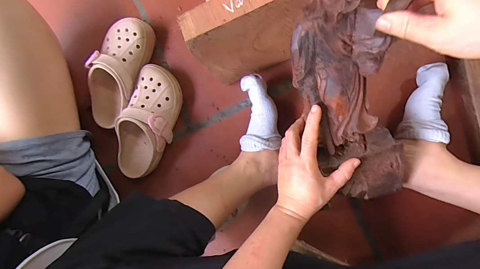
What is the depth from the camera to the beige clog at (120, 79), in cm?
55.7
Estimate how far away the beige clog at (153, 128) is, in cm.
54.9
